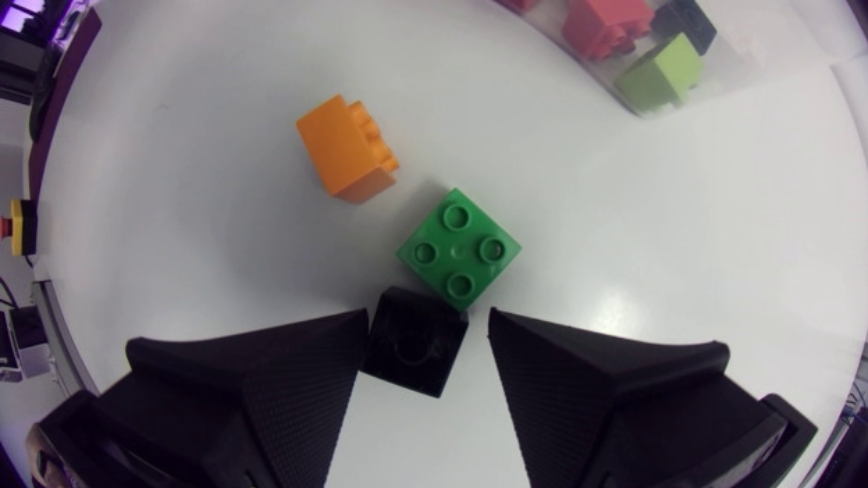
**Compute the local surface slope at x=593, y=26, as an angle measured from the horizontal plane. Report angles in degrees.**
89

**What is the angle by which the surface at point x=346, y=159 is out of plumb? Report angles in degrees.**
88

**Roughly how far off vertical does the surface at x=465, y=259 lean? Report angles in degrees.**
86

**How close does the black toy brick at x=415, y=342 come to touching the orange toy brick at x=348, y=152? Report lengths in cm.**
3.3

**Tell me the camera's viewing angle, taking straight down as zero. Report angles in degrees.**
5

